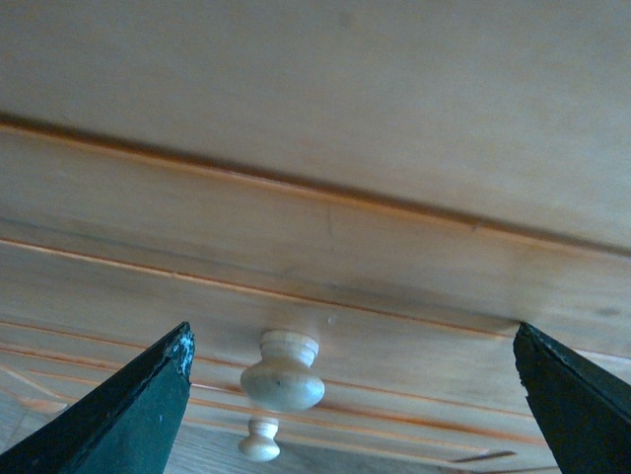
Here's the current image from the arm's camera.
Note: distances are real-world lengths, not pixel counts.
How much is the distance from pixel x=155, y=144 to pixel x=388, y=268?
4.7cm.

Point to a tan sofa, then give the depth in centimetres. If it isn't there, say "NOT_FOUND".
NOT_FOUND

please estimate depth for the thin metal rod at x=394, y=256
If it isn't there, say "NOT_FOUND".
NOT_FOUND

